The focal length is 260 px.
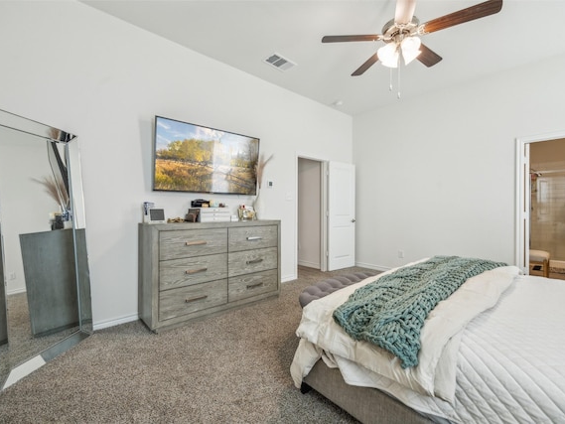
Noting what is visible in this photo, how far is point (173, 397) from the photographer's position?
5.05ft

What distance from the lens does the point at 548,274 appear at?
13.0ft

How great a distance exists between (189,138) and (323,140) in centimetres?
248

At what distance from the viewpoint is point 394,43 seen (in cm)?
223

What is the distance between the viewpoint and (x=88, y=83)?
2.33 m

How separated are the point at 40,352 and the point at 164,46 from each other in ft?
9.65

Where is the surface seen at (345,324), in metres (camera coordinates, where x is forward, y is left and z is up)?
(1.27, -0.30, -0.53)

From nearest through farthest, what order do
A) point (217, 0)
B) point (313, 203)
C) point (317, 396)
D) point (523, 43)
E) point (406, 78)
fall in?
point (317, 396) < point (217, 0) < point (523, 43) < point (406, 78) < point (313, 203)

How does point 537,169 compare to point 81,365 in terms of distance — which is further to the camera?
point 537,169

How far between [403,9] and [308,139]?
2.42 metres

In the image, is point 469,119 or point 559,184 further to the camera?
point 559,184

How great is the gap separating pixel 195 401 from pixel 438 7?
3.51 meters

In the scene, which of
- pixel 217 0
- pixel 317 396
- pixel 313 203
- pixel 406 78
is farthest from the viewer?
pixel 313 203

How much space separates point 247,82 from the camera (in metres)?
3.52

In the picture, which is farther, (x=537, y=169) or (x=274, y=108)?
(x=537, y=169)

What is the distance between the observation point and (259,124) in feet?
12.0

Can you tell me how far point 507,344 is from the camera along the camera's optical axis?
1.06 m

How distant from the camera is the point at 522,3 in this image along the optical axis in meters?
2.33

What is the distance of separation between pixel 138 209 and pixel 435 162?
415 cm

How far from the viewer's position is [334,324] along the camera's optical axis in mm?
1347

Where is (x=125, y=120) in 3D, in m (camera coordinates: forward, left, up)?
(2.53, 1.52, 0.88)

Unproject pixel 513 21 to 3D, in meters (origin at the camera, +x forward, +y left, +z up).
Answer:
(2.55, -2.18, 1.80)

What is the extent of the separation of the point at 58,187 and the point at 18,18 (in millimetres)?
1343
